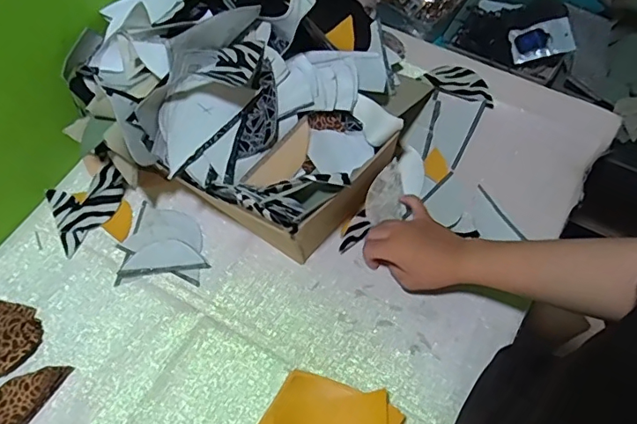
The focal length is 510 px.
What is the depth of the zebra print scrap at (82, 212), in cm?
66.5
